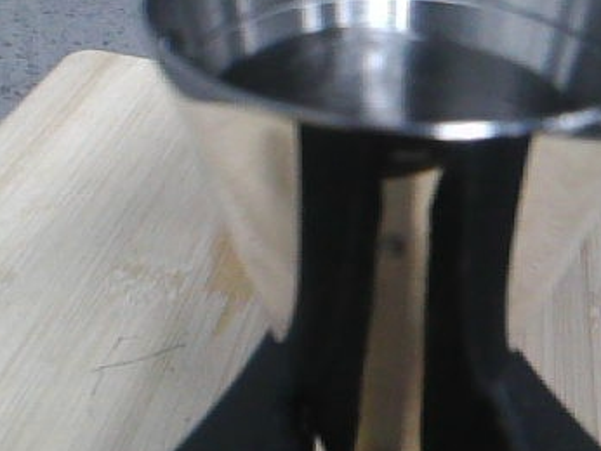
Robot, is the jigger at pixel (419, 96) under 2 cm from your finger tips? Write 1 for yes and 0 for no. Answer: 0
